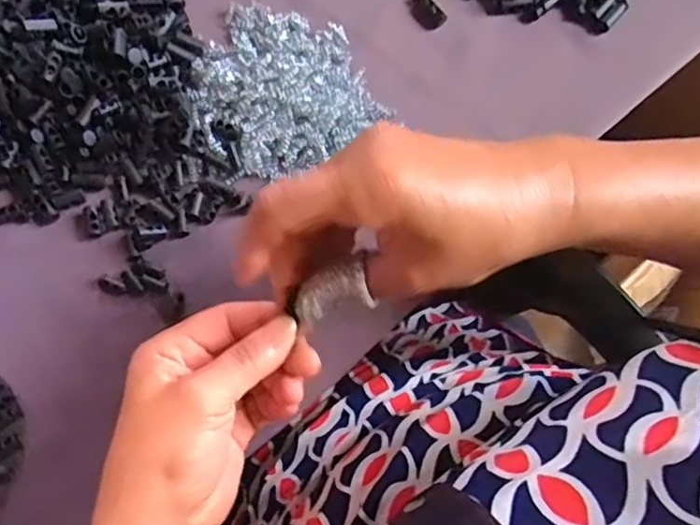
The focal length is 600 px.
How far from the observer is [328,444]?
1.107 ft

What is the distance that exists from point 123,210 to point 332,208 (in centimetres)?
17.1

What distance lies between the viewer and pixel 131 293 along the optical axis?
1.117 ft

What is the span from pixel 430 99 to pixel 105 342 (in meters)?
0.250

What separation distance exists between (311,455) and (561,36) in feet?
1.044

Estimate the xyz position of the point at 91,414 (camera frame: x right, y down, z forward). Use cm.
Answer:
(-14.3, 8.4, 31.6)

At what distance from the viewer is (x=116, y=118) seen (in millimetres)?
353

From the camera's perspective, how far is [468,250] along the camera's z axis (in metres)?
0.249

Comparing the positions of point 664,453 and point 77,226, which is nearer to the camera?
point 664,453

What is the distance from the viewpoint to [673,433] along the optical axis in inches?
8.38

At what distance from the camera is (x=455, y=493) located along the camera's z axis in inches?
8.98

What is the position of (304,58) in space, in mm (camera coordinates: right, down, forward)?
(-29, -125, 388)

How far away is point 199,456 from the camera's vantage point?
0.245m

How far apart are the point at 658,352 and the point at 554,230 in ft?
0.207

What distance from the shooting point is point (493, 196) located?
0.248m

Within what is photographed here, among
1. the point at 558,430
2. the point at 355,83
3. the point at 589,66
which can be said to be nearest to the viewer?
the point at 558,430

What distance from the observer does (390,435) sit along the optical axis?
297 mm

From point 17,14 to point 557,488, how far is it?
365 millimetres

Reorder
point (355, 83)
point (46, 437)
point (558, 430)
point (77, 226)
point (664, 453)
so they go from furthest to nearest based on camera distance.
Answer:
point (355, 83), point (77, 226), point (46, 437), point (558, 430), point (664, 453)

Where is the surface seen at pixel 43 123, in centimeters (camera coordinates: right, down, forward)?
(-17.9, -8.1, 34.5)

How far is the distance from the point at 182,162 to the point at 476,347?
0.726 ft

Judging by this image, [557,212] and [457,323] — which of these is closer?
[557,212]

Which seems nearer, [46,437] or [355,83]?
[46,437]
